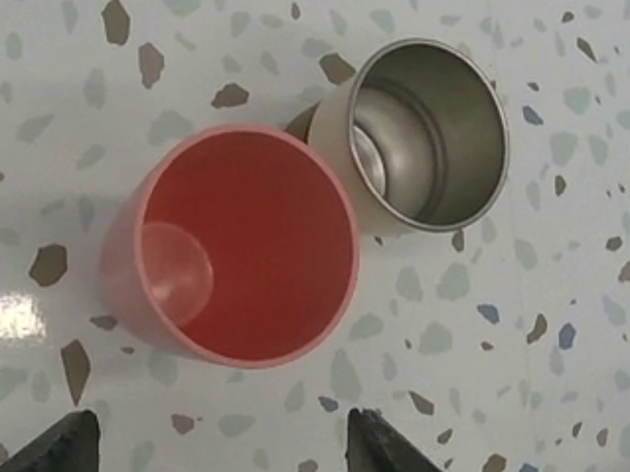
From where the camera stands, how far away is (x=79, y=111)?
0.33 m

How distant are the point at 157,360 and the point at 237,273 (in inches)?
2.07

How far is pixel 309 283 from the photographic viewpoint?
10.87 inches

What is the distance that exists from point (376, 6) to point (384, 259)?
13.2 cm

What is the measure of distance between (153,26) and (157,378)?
0.16 meters

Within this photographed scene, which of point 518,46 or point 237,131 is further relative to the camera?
point 518,46

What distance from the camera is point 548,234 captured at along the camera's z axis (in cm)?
44.7

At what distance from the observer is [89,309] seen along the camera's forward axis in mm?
320

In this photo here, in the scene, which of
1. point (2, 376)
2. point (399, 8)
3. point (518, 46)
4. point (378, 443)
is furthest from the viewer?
point (518, 46)

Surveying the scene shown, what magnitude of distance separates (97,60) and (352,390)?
0.19 m

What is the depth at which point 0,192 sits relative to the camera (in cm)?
31.0

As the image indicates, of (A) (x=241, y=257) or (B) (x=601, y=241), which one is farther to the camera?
(B) (x=601, y=241)

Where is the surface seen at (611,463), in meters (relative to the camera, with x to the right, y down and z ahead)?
(0.171, 0.132, 0.447)

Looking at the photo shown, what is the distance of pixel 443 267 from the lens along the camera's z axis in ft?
1.34

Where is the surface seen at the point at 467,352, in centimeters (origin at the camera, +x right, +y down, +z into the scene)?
(8.0, 6.2, 40.9)

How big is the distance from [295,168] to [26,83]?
134 mm

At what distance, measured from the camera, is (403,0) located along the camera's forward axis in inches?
16.58

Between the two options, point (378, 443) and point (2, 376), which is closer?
point (378, 443)

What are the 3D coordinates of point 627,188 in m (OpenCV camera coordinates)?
(0.189, -0.028, 0.482)

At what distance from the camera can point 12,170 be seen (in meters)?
0.31

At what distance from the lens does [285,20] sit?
38.5cm

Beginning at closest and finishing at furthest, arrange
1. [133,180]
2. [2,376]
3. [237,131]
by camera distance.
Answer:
[237,131], [2,376], [133,180]

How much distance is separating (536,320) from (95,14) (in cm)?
27.9
